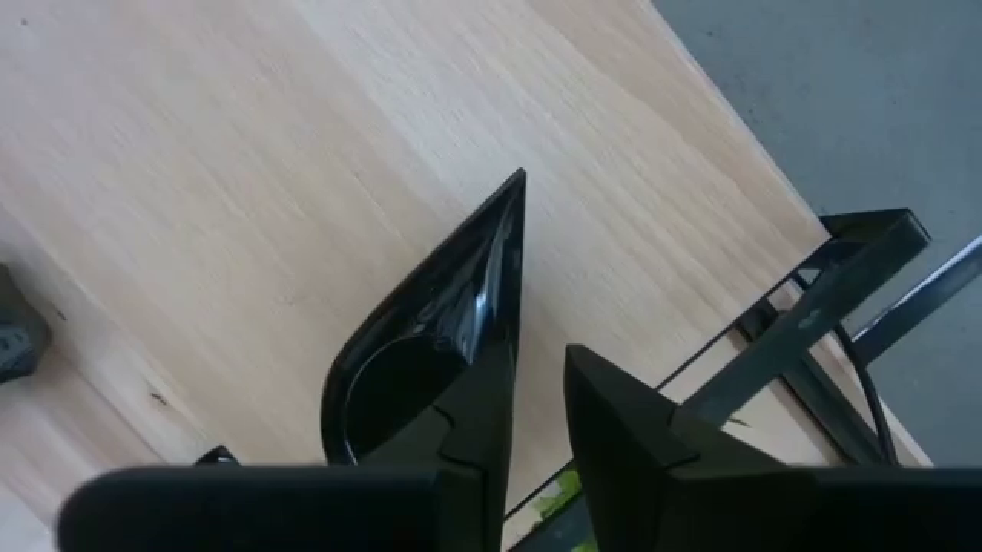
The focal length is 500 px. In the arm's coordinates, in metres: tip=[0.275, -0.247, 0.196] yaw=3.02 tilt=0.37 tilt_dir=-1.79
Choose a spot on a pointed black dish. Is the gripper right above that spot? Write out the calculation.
Pointed black dish: pixel (445, 319)
Where the gripper would land: (518, 336)
Offset right in the picture ≈ -0.022 m
Offset up in the picture ≈ 0.007 m
Picture right, in the arm's axes = (cos(yaw), sin(yaw)) = (cos(3.02), sin(3.02)) = (-0.993, 0.121)
Picture up, in the arm's axes = (-sin(yaw), cos(yaw)) = (-0.121, -0.993)
Move = offset right * picture right + offset up * picture up = -0.022 * (-0.993, 0.121) + 0.007 * (-0.121, -0.993) = (0.021, -0.010) m
Goal = tip + move = (0.275, -0.247) + (0.021, -0.010) = (0.296, -0.257) m
Length of the move = sqrt(0.021^2 + (-0.010)^2) = 0.023 m
Lined up (within 0.02 m)? 0.023 >= 0.02, so no
